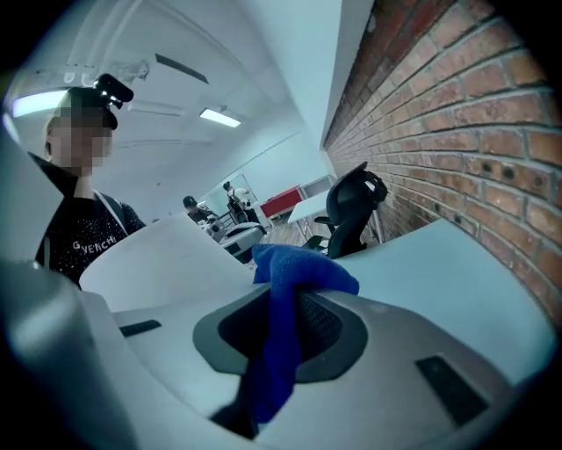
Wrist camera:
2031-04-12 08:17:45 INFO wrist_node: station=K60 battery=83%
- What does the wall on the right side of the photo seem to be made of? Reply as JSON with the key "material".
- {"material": "brick"}
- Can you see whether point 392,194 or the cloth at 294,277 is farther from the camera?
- Looks like point 392,194.
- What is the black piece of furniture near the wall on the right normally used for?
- It is an office chair, normally used for sitting on.
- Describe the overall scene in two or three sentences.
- A fisheye view shows an indoor room with pale walls, ceiling lights and a brick wall on the right. A blue cloth hangs over a dark opening in a pale surface in the foreground, and a person wearing a head-mounted device stands on the left. Farther back there are other people, a dark office chair and some tables.
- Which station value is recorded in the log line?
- The station recorded in the log line is K60.
